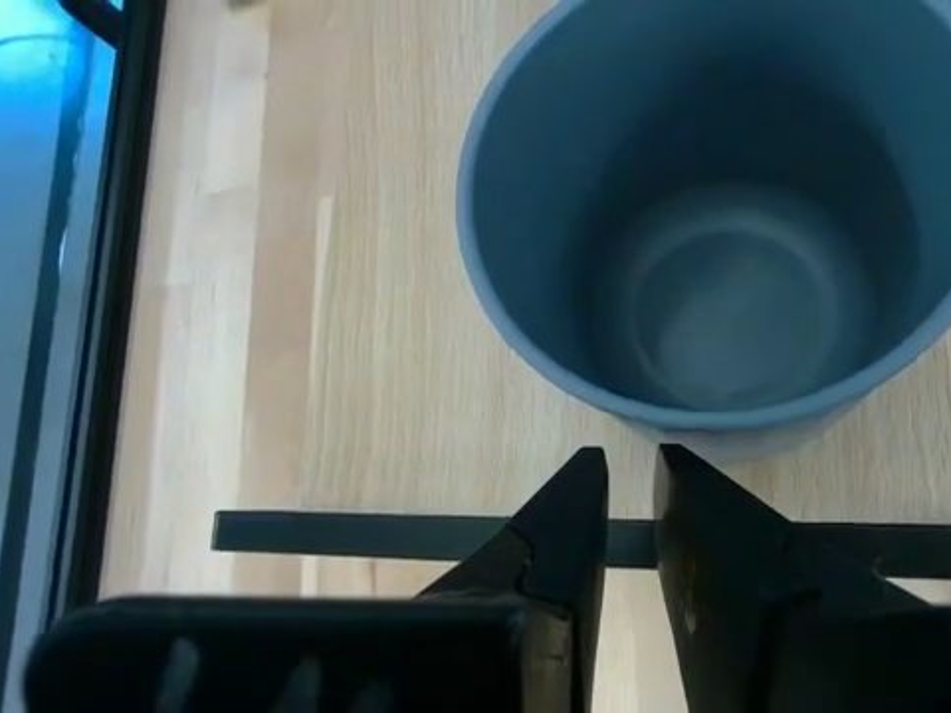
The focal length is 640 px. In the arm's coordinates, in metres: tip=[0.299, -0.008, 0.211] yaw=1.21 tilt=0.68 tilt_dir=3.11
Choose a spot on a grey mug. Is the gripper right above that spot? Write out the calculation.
Grey mug: pixel (739, 208)
Where the gripper would land: (713, 526)
Gap right in the image ≈ 0.022 m
Gap up in the image ≈ 0.080 m
Image right, in the arm's axes = (cos(yaw), sin(yaw)) = (cos(1.21), sin(1.21)) = (0.353, 0.936)
Image up, in the arm's axes = (-sin(yaw), cos(yaw)) = (-0.936, 0.353)
Move = gap right · image right + gap up · image up = 0.022 · (0.353, 0.936) + 0.080 · (-0.936, 0.353) = (-0.067, 0.049) m
Goal = tip + move = (0.299, -0.008) + (-0.067, 0.049) = (0.232, 0.041) m
Length of the move = √((-0.067)² + 0.049²) = 0.083 m
Lined up (within 0.02 m)? 0.083 ≥ 0.02, so no
